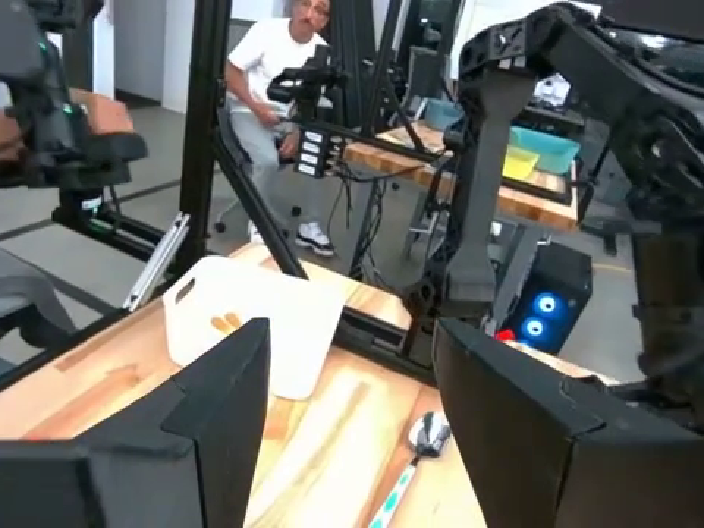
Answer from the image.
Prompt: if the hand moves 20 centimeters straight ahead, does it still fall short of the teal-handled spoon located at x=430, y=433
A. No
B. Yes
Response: B

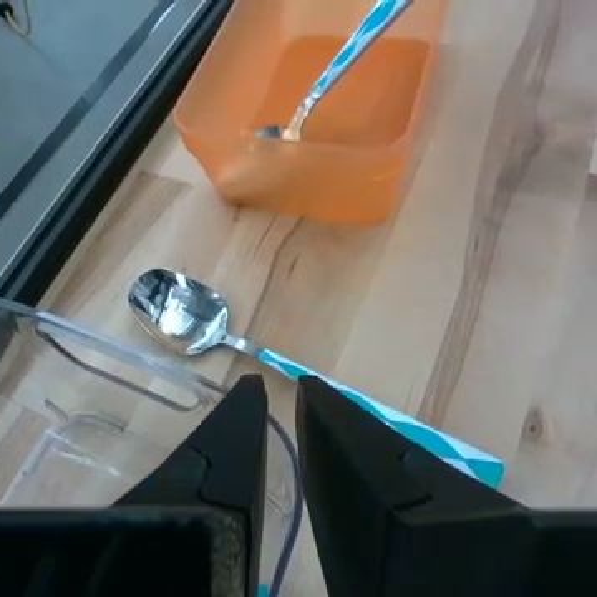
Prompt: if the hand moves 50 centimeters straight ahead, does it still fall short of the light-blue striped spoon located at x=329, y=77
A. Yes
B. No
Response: B

